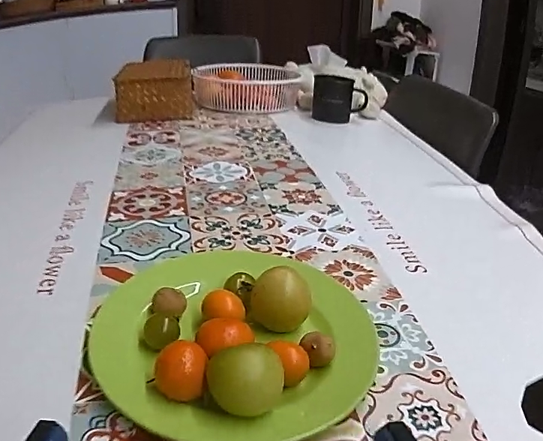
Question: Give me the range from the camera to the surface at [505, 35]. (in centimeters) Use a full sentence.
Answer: The surface at [505, 35] is at a depth of 171.0 centimeters.

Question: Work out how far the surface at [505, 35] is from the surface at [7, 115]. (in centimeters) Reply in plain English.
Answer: Straight-line distance, the surface at [505, 35] to the surface at [7, 115]: 218.5 centimeters.

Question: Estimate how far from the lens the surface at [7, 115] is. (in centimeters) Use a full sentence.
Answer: The distance between the camera and the surface at [7, 115] comes out to 178.2 centimeters.

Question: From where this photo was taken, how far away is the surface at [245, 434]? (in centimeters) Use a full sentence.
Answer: The scene depth at the surface at [245, 434] is 25.3 centimeters.

